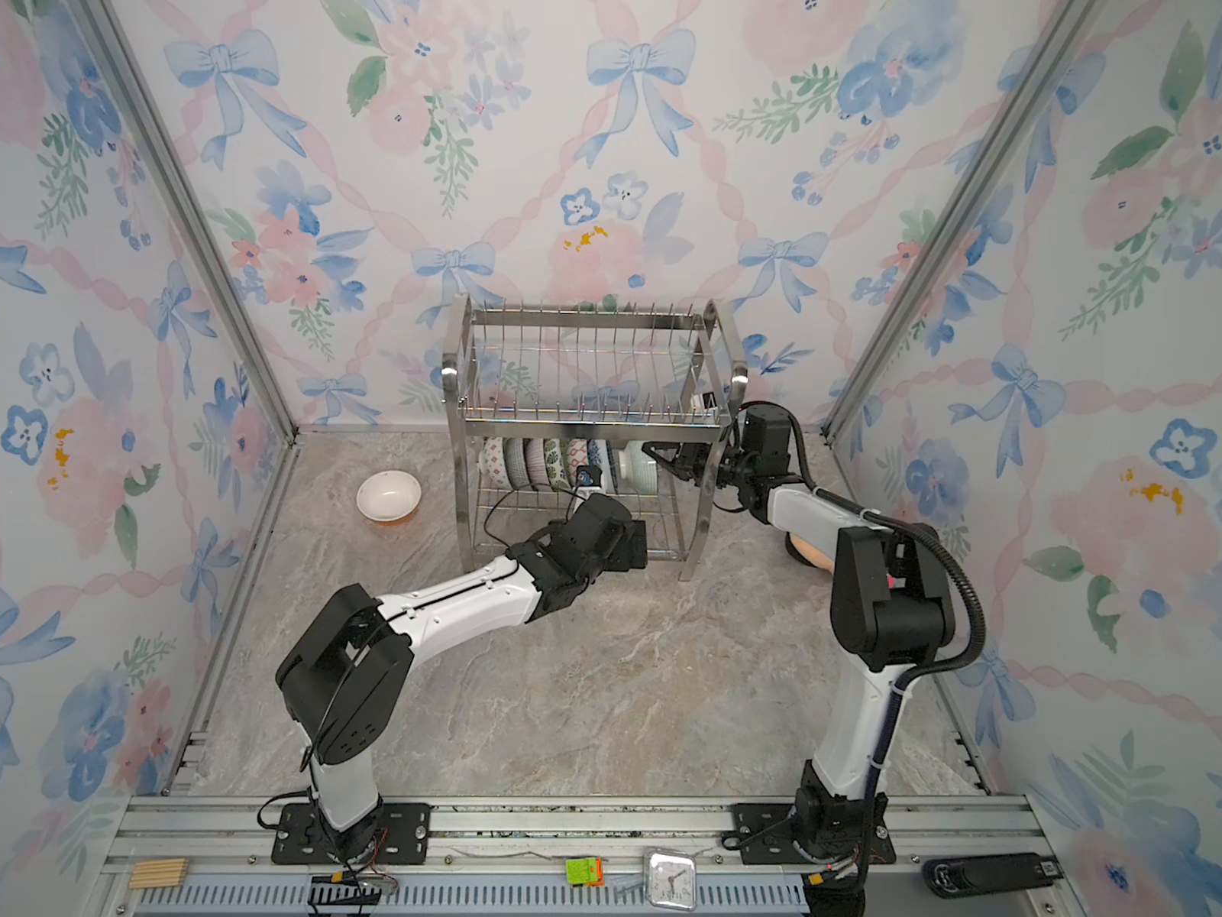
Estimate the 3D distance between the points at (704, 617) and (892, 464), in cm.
48.7
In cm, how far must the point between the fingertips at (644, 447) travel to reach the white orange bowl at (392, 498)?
47.8
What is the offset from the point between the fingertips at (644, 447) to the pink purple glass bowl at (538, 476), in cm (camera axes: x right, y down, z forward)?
-17.6, 4.7, 7.4
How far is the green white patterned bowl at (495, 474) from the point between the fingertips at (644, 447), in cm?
26.7
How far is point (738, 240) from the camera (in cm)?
95.6
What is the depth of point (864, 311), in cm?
104.9
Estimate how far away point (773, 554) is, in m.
1.041
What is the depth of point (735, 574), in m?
1.013
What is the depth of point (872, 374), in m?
1.113
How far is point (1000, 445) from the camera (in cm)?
83.3
